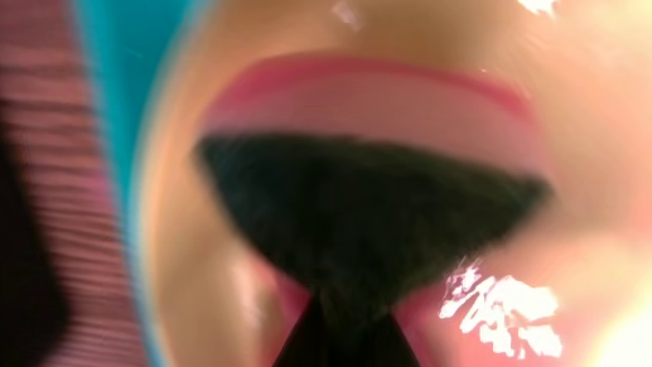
Compared with the plate at (x=647, y=131), is pixel (x=80, y=144) closer to the camera? True or false?
Answer:
false
Which sits further from the lens, pixel (x=33, y=218) or pixel (x=564, y=289)?
Answer:
pixel (x=33, y=218)
Camera distance of pixel (x=614, y=140)?
Answer:
7.7cm
Which is the far one, pixel (x=381, y=66) or pixel (x=217, y=333)?
Answer:
pixel (x=217, y=333)
the depth at pixel (x=531, y=295)?
Answer:
9.2cm
